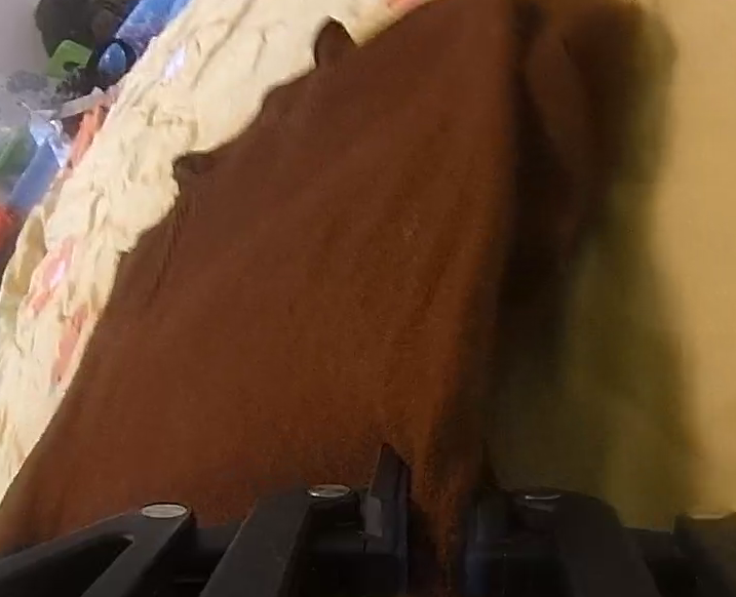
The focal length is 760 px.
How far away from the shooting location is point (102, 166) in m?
0.778

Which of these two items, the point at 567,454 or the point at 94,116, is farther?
the point at 94,116

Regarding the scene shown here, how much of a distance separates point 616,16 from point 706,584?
0.166 metres

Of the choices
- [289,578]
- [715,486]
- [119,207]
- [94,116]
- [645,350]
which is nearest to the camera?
[289,578]

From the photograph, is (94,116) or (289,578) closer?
(289,578)

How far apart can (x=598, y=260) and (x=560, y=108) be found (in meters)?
0.038

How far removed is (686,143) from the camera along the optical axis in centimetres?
17.5

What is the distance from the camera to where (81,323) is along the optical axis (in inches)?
22.69

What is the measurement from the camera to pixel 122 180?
2.121ft

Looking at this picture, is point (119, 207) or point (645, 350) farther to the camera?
point (119, 207)

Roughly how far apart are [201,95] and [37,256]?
404 mm

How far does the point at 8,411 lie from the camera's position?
689mm

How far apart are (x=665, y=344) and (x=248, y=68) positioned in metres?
0.415

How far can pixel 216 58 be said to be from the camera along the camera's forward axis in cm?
59.1

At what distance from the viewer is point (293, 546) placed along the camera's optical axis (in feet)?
0.270

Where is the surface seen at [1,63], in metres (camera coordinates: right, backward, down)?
(-1.454, -2.661, -0.906)

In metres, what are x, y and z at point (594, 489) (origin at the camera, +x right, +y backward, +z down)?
(0.049, -0.159, 0.042)

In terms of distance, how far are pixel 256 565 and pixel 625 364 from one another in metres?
0.113

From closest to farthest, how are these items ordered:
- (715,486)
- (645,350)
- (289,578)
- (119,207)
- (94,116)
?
(289,578)
(715,486)
(645,350)
(119,207)
(94,116)

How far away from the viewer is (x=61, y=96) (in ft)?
3.858

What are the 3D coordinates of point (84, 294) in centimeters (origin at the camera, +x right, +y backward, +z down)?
(-23.6, -60.7, -0.2)

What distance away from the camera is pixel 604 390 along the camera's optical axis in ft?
0.550

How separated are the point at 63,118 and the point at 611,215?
1006 millimetres
